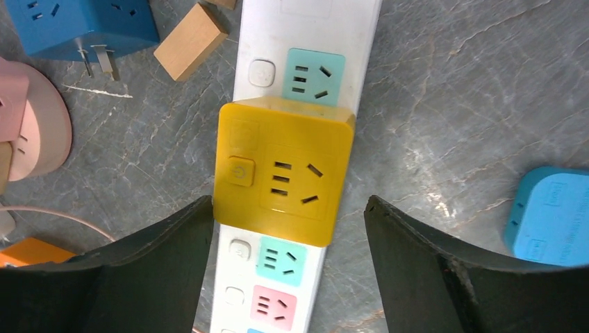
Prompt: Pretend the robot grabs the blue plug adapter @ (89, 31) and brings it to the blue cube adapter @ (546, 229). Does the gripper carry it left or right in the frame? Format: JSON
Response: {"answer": "right"}

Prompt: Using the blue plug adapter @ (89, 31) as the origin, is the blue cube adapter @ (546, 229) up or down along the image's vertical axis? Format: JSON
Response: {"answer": "down"}

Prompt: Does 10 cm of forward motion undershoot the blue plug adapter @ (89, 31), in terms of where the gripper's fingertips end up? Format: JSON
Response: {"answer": false}

